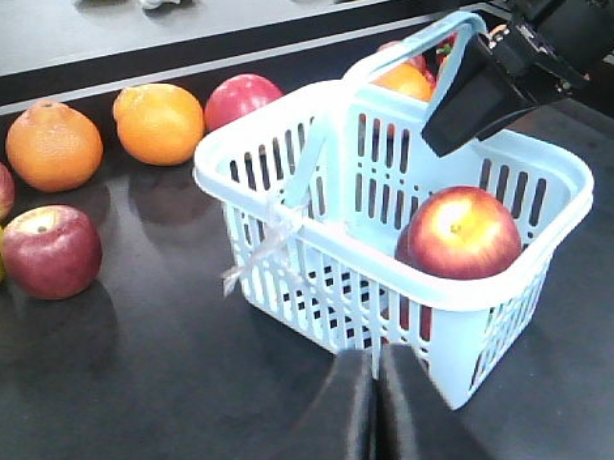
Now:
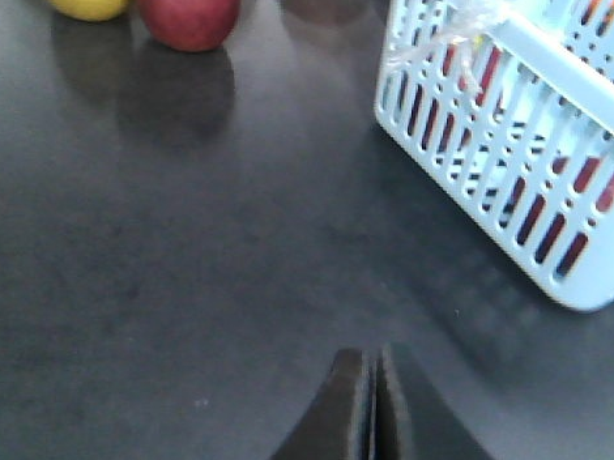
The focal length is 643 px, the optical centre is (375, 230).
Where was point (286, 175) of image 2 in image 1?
[180, 383]
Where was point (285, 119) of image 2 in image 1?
[167, 329]
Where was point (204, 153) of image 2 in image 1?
[102, 391]
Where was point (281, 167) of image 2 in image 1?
[174, 377]
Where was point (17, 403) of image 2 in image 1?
out of view
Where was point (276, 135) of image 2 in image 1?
[162, 347]
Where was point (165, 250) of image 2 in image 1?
out of view
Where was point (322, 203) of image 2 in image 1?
[216, 397]
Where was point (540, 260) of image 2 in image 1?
hidden
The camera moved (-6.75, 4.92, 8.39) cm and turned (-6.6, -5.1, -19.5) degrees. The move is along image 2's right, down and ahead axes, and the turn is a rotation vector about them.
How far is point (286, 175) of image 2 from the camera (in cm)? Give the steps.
Same point in image 1: (180, 383)
Lens distortion: small
With the camera's turn undone = (180, 383) rotated by (6.6, 5.1, 19.5) degrees = (217, 244)
Parallax in x = 217 - 286 = -69 px
Pixels from centre = 217 - 375 = -158 px
Depth = (focal length · move right - pixels from centre · move ahead) / parallax = (643 · (-6.75) - (-158) · 8.39) / (-69) = (-4340.25 - (-1325.62)) / (-69) = -3014.63 / (-69) = 43.7 cm
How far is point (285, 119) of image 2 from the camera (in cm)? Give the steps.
Same point in image 1: (167, 329)
Lens distortion: small
With the camera's turn undone = (167, 329) rotated by (6.6, 5.1, 19.5) degrees = (220, 191)
Parallax in y = 191 - 119 = 72 px
Pixels from centre = 191 - 230 = -39 px
Depth = (focal length · move down - pixels from centre · move ahead) / parallax = (643 · 4.92 - (-39) · 8.39) / 72 = (3163.56 - (-327.21)) / 72 = 3490.77 / 72 = 48.5 cm
